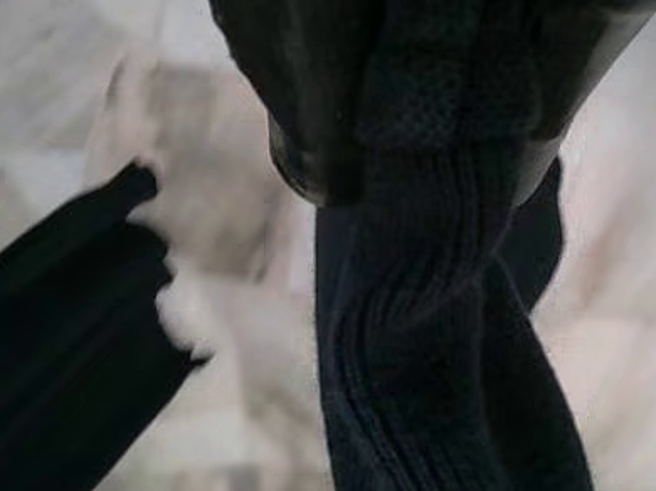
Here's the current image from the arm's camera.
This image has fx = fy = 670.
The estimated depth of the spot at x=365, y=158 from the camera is 66 mm.
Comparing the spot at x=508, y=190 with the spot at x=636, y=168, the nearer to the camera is the spot at x=508, y=190.
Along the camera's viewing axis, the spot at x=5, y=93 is 983 mm out.
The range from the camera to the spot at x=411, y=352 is 64 mm.
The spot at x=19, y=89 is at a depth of 973 mm.
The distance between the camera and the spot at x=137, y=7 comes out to 865 mm.
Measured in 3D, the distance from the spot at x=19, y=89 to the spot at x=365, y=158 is 1030 mm.
